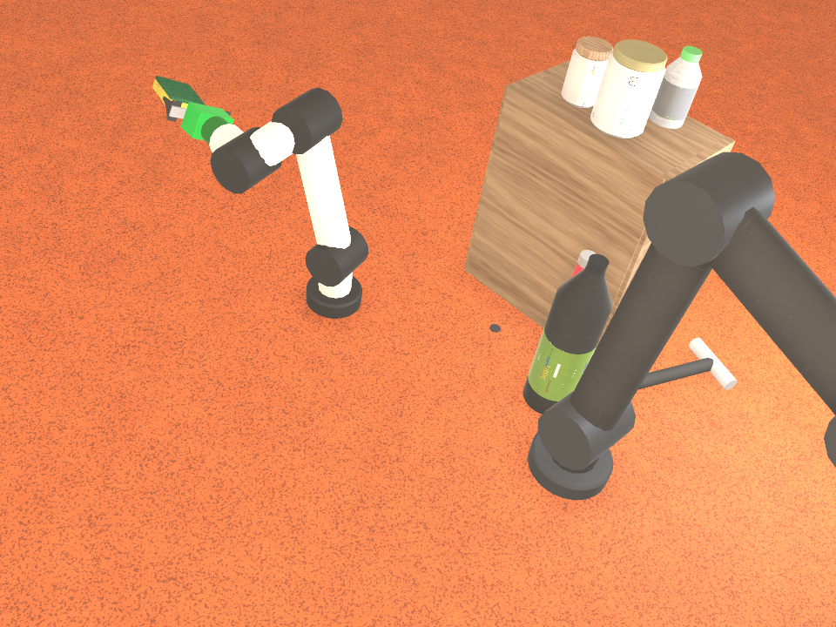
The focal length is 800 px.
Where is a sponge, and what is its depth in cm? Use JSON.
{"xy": [176, 91], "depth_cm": 139.5}
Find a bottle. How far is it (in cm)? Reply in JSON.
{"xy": [677, 90], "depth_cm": 126.7}
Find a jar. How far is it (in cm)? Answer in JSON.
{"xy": [629, 88], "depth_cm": 120.5}
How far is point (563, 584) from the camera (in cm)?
114.4
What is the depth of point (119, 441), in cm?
121.8
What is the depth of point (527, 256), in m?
1.471
